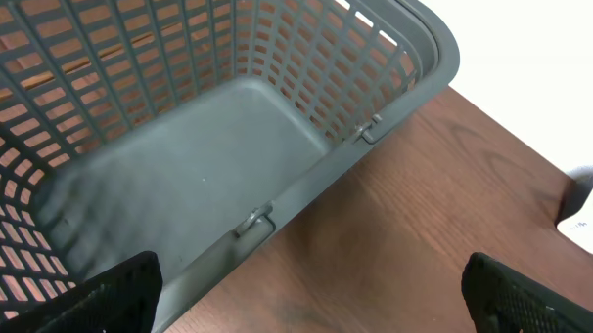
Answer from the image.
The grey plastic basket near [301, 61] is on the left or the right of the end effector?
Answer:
left
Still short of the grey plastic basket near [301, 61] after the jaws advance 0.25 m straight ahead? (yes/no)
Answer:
yes
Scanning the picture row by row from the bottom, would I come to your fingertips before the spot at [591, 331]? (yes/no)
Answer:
no
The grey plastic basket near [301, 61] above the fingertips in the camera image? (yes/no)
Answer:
yes
